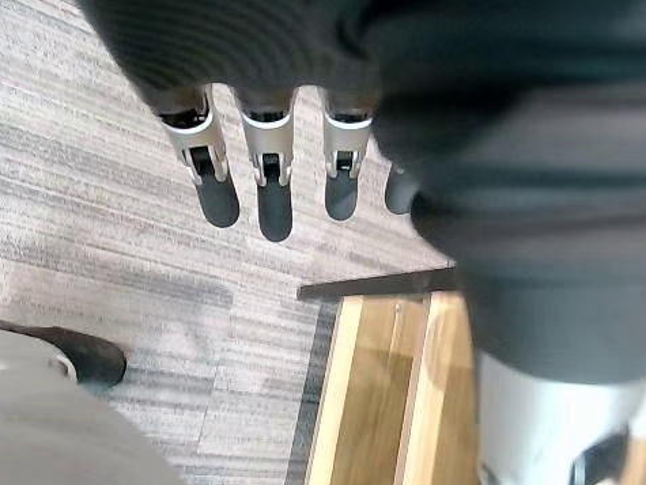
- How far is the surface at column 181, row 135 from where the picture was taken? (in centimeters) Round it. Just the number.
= 13
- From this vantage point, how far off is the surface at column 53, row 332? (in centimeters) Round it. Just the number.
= 45
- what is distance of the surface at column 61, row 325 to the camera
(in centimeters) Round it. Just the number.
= 46
